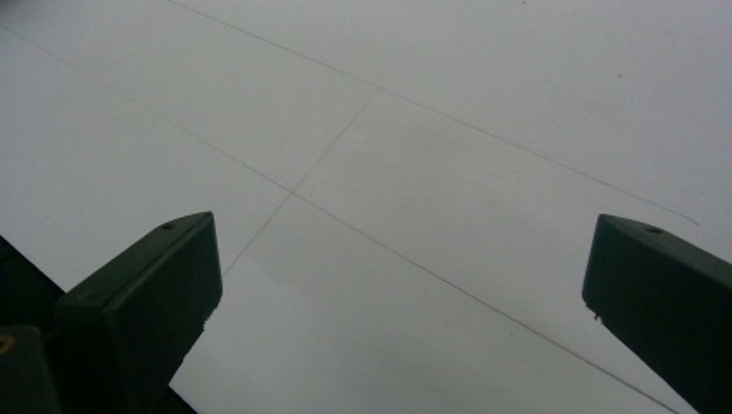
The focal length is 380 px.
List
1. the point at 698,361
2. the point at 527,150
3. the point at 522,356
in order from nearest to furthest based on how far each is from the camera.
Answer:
the point at 698,361 → the point at 522,356 → the point at 527,150

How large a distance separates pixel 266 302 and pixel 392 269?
0.212ft

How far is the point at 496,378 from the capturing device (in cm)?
16.3

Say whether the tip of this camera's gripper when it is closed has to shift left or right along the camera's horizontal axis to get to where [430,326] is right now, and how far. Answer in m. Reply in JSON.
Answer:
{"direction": "right", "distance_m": 0.022}

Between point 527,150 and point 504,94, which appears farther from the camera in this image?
point 504,94

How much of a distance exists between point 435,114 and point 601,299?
16.8cm

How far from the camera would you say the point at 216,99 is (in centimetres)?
25.3

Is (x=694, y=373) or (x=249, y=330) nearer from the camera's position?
(x=694, y=373)

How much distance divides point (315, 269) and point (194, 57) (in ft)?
0.632

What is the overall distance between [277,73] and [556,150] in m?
0.188

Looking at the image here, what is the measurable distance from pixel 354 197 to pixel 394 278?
0.051 m

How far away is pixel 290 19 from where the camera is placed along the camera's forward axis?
0.287 m

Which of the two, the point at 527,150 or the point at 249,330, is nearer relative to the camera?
the point at 249,330

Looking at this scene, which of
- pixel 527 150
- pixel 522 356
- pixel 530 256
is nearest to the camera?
pixel 522 356

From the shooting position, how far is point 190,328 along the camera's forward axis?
0.082m

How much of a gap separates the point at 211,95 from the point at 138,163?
65 mm

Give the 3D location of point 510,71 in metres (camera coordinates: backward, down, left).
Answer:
(-0.247, -0.089, -0.095)

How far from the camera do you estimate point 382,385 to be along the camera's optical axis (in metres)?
0.165

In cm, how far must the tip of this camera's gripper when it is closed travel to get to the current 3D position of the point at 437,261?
8.5

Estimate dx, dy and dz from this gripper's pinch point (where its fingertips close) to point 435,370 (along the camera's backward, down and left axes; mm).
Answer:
(-54, 66, -23)

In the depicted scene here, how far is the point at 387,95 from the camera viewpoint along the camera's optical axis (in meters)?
0.244

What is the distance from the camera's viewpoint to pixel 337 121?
23.7 cm

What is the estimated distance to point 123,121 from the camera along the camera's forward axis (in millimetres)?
249

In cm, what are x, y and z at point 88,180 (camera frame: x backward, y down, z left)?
(-22.9, -1.6, 17.0)

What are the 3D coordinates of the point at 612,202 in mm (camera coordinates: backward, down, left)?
(-197, -2, -131)

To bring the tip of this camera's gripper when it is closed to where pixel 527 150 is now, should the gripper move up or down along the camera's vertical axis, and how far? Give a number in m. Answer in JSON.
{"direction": "up", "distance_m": 0.039}

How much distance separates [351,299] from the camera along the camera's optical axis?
0.184 metres
